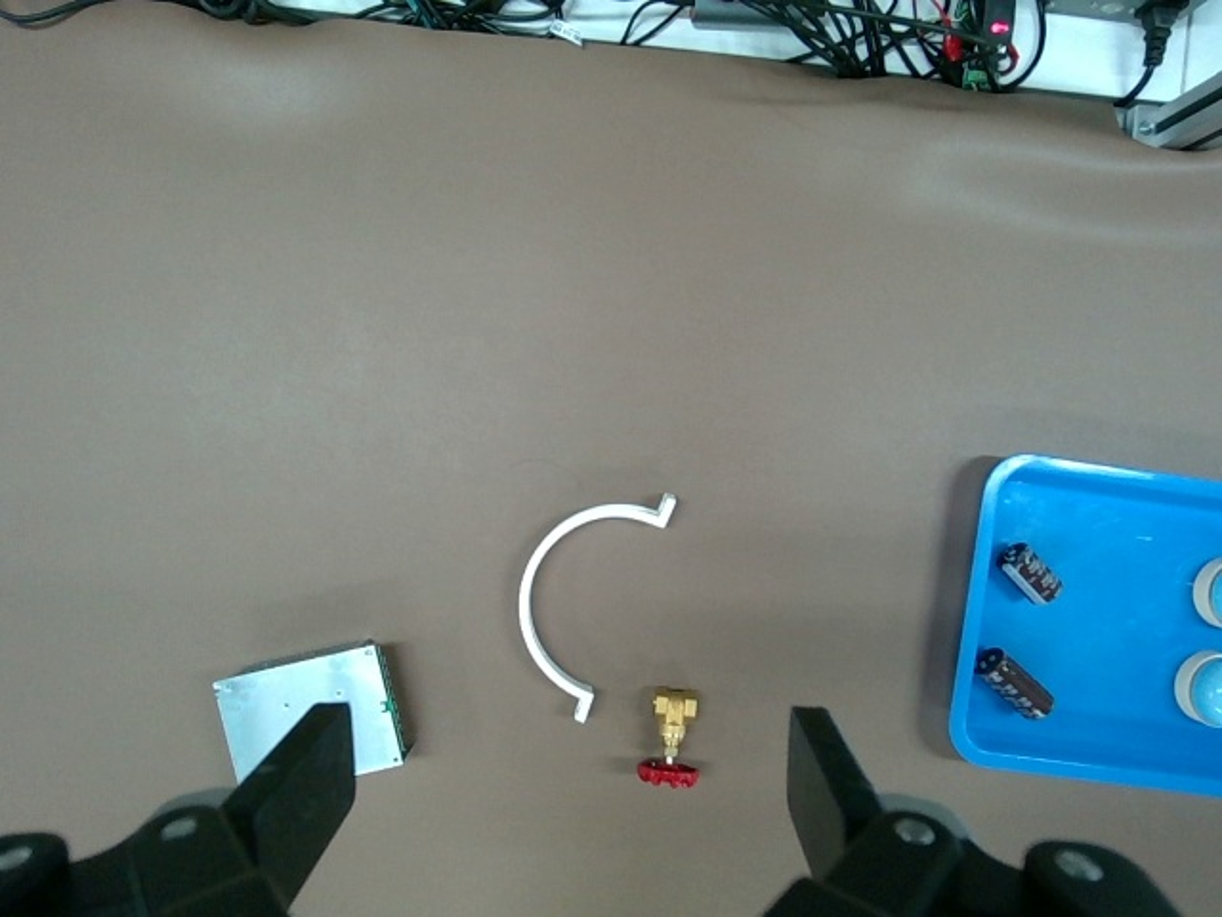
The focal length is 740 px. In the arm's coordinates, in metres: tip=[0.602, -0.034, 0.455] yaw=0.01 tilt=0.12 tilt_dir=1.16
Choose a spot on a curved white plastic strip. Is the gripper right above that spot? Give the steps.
Curved white plastic strip: pixel (617, 511)
Going straight down, the gripper lands at: (579, 554)
Gap right in the image: about 0.031 m
Gap up in the image: about 0.037 m
Image right, in the arm's axes = (cos(yaw), sin(yaw)) = (cos(0.01), sin(0.01)) = (1.000, 0.010)
Image up, in the arm's axes = (-sin(yaw), cos(yaw)) = (-0.010, 1.000)
Move = gap right * image right + gap up * image up = 0.031 * (1.000, 0.010) + 0.037 * (-0.010, 1.000) = (0.031, 0.037) m
Goal = tip + move = (0.602, -0.034) + (0.031, 0.037) = (0.633, 0.003) m
Length of the move = sqrt(0.031^2 + 0.037^2) = 0.048 m
Lined up (within 0.02 m)? 0.048 >= 0.02, so no
